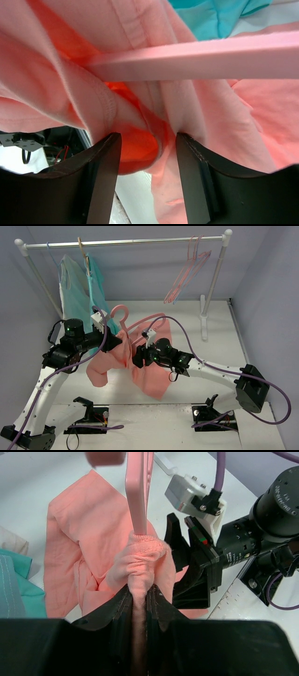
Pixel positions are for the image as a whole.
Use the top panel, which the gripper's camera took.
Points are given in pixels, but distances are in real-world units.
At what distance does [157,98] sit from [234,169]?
6.6cm

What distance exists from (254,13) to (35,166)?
1.890ft

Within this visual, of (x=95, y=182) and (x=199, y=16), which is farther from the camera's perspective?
(x=199, y=16)

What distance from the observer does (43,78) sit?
0.11m

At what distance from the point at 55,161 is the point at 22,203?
0.44 m

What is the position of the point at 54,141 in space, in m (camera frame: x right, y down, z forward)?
(-0.201, 0.067, 0.396)

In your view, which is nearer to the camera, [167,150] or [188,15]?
[167,150]

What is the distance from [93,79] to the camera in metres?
0.11

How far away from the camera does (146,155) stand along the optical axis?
15.8cm

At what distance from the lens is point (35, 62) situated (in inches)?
4.10

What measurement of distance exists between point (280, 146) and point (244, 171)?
21.4cm

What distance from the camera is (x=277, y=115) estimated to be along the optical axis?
229mm

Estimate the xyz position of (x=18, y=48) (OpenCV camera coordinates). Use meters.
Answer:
(-0.069, -0.034, 0.098)

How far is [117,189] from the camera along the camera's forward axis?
339 millimetres

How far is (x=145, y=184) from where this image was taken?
318 mm

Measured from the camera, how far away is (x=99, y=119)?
0.12 m

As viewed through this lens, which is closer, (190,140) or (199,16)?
(190,140)
